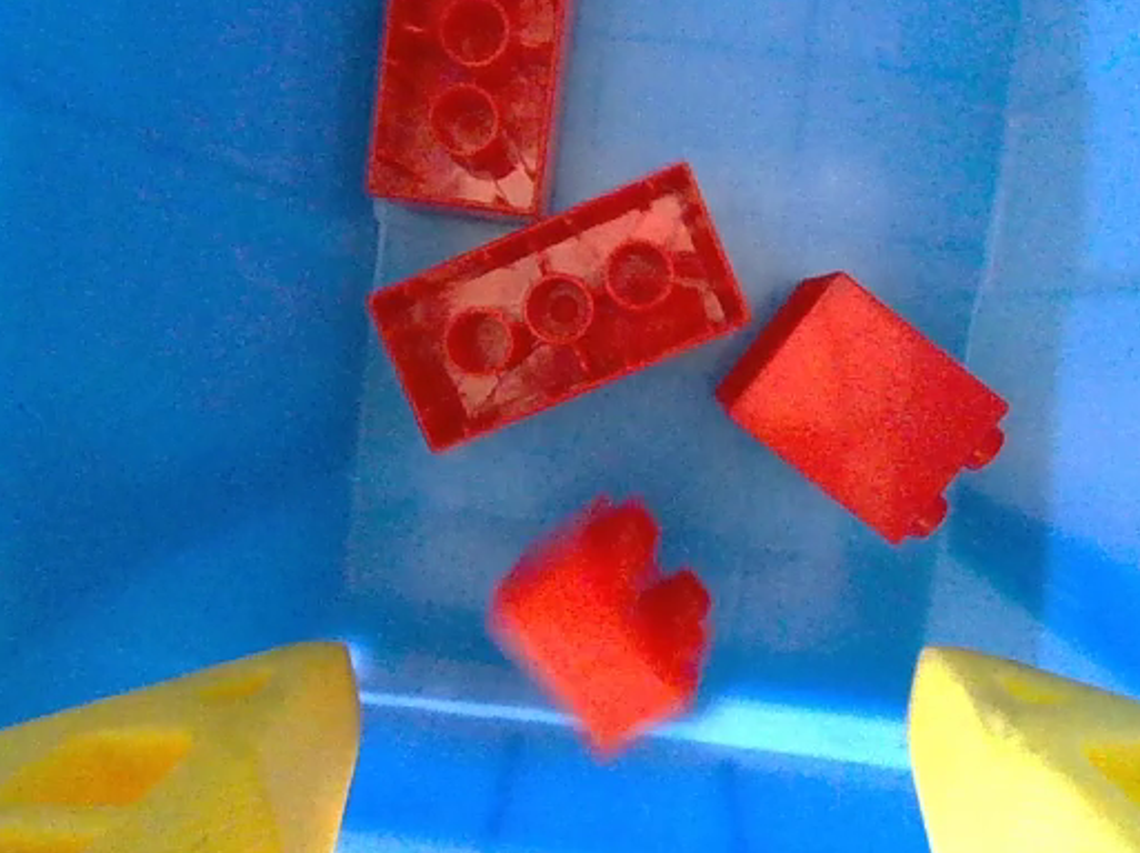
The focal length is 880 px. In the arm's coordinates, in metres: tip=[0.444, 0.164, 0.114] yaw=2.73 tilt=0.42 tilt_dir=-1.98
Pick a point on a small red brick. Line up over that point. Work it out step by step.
Small red brick: at (607, 623)
Where the gripper would land: (634, 614)
Error right in the image ≈ -0.004 m
Error up in the image ≈ -0.001 m
Image right, in the arm's axes = (cos(yaw), sin(yaw)) = (cos(2.73), sin(2.73)) = (-0.916, 0.400)
Image up, in the arm's axes = (-sin(yaw), cos(yaw)) = (-0.400, -0.916)
Move = error right × image right + error up × image up = -0.004 × (-0.916, 0.400) + (-0.001) × (-0.400, -0.916) = (0.004, -0.001) m
Target = tip + move = (0.444, 0.164) + (0.004, -0.001) = (0.448, 0.163) m
Length of the move = √(0.004² + (-0.001)²) = 0.004 m
Lined up to begin with (within 0.02 m)? 0.004 < 0.02, so yes
